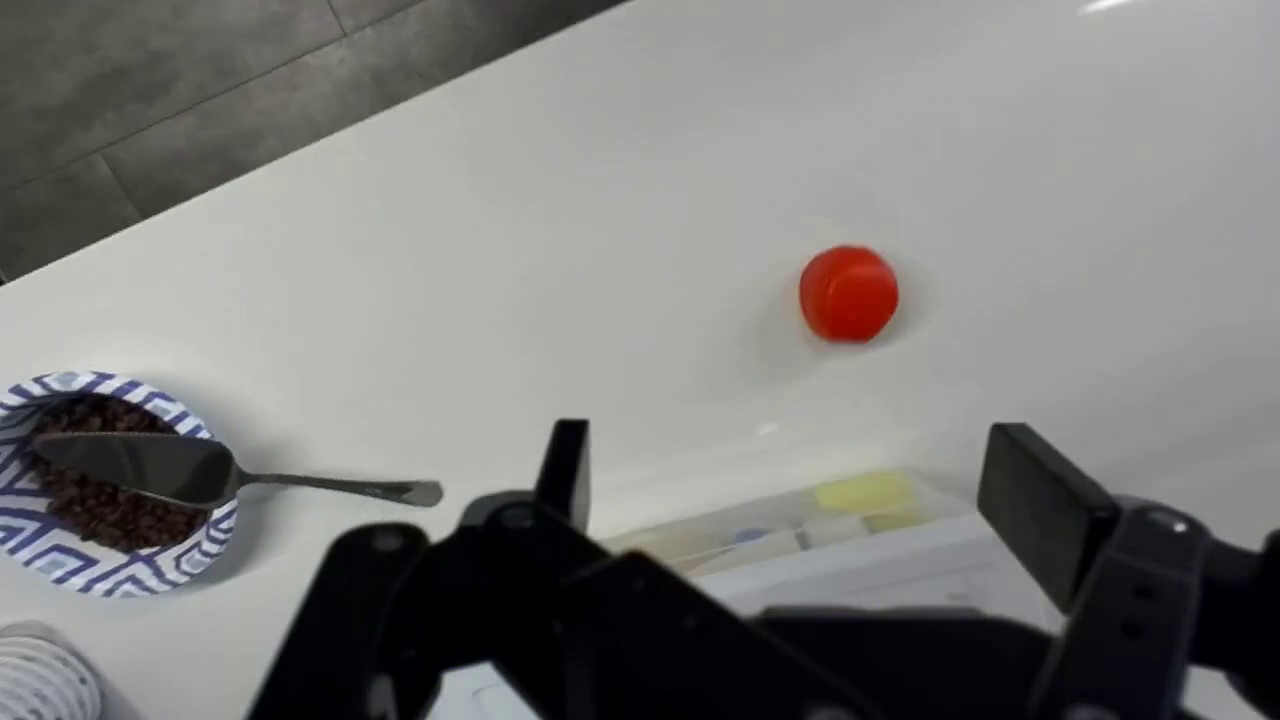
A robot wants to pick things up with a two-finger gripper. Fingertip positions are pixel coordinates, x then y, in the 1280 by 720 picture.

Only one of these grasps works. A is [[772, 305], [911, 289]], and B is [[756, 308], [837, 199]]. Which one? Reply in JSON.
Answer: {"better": "A", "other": "misses"}

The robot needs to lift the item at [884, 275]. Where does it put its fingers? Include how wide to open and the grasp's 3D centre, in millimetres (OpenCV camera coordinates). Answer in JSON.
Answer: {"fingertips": [[798, 340], [884, 238]], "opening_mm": 78, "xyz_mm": [117, -44, 439]}

